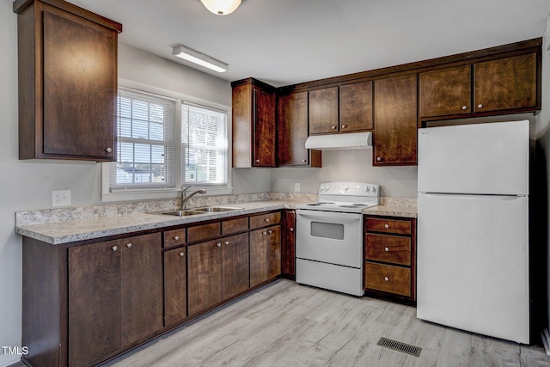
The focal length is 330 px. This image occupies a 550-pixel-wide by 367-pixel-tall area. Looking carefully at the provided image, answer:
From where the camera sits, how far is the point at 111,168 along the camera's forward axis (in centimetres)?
277

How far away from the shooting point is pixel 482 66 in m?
2.95

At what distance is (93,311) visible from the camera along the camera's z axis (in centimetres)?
202

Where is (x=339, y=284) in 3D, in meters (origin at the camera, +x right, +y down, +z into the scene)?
(0.66, 1.04, 3.39)

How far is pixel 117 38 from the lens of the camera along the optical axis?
2479 millimetres

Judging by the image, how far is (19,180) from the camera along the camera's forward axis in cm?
221

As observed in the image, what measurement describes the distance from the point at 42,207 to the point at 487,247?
3254 millimetres

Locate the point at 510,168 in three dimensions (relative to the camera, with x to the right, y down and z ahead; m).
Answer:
(1.72, -0.11, 2.41)

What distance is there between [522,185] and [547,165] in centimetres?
32

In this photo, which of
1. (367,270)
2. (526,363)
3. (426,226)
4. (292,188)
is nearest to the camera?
(526,363)

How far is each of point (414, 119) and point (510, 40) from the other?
964 millimetres

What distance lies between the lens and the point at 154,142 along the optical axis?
3.12m

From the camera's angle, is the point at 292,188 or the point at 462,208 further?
the point at 292,188

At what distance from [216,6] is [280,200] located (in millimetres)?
2820

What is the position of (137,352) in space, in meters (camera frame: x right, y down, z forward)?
(-0.95, 1.17, 2.27)

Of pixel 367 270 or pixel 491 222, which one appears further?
pixel 367 270

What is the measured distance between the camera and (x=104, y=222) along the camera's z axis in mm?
2385

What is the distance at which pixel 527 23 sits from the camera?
7.95 ft

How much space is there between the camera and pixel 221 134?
12.7 feet

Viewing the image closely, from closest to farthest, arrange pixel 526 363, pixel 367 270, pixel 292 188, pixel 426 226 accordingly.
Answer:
pixel 526 363 < pixel 426 226 < pixel 367 270 < pixel 292 188

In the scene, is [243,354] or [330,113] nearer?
[243,354]

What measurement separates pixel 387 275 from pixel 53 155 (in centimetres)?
291

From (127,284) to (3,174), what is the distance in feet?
3.52
